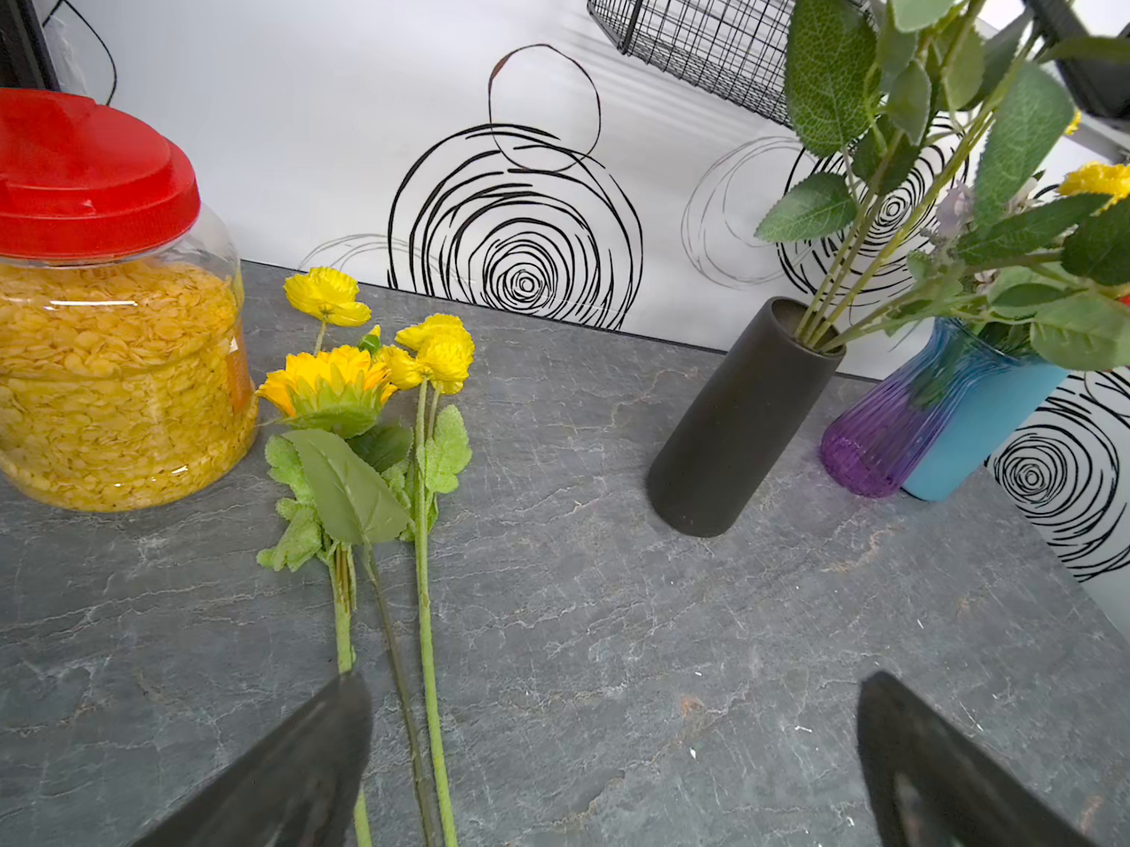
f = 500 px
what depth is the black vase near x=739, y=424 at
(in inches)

15.5 inches.

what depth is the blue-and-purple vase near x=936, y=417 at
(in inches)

22.2 inches.

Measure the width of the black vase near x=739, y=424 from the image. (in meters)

0.079 meters.

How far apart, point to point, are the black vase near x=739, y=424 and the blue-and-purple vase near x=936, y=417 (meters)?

0.314 meters.

